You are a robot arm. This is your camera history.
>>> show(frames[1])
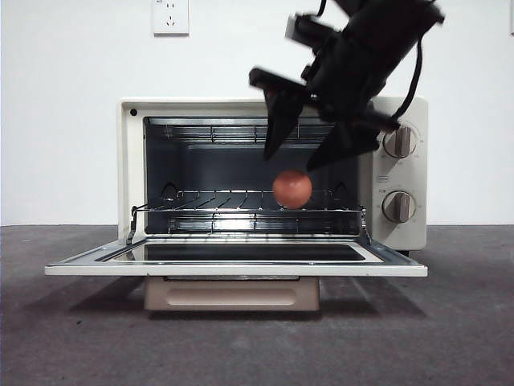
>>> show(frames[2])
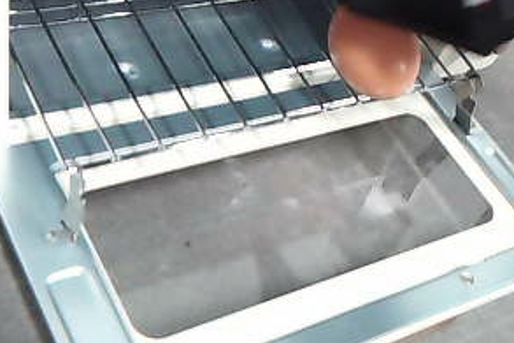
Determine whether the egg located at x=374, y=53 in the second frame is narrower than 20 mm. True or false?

False

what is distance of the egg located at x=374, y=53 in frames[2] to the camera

I'd estimate 419 mm.

